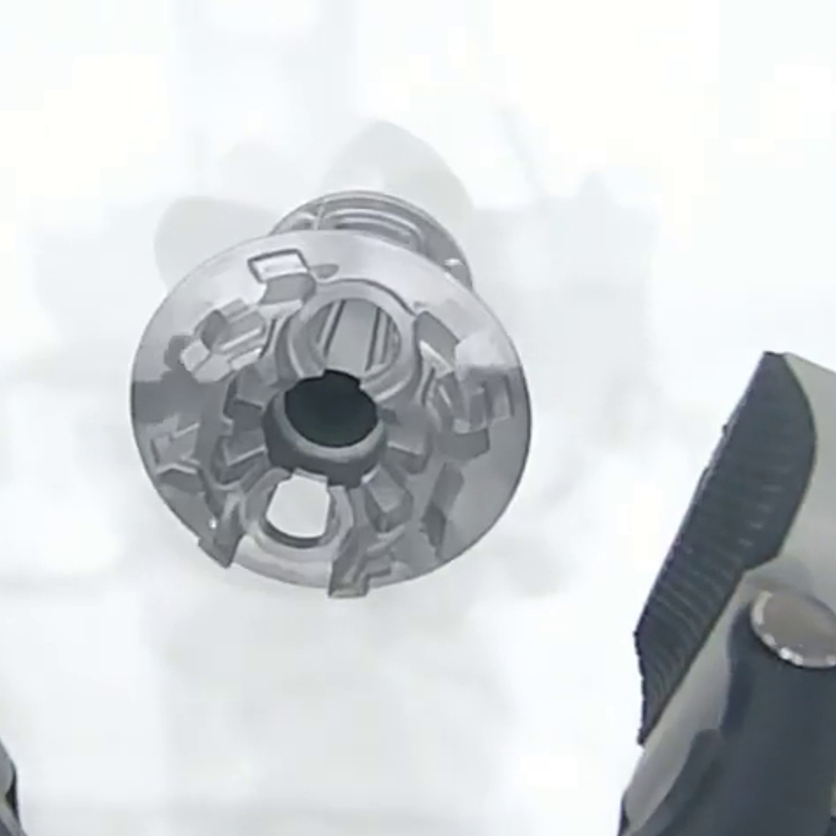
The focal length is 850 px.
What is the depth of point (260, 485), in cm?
12.0
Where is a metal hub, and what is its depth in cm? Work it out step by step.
Pixel: (331, 403)
Edge pixels: (170, 505), (491, 313)
Apparent span = √((491 − 170)² + (505 − 313)²) = 374 px
Physical span ≈ 5.2 cm
Depth = focal length × physical span / apparent span = 850 × 5.2 / 374 = 11.8 cm
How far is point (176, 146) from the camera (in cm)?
16.2
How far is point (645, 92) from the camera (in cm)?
14.8
